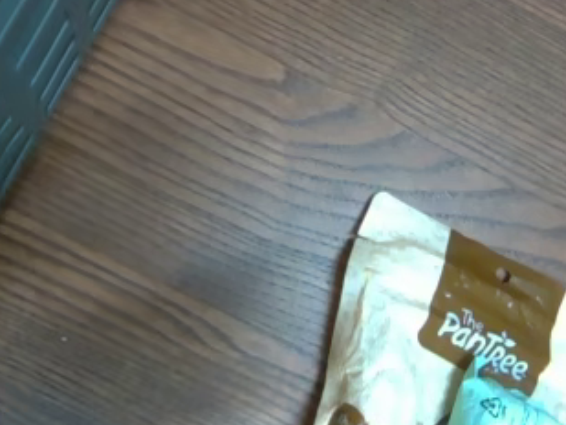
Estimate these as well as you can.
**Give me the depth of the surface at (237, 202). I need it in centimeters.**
29.1 cm

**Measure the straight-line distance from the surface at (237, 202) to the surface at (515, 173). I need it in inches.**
5.8 in

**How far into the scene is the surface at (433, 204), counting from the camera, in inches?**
12.0 in

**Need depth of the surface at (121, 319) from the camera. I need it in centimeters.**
27.9 cm

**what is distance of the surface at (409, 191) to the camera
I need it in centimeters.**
30.3 cm

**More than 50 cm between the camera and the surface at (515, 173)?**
nope

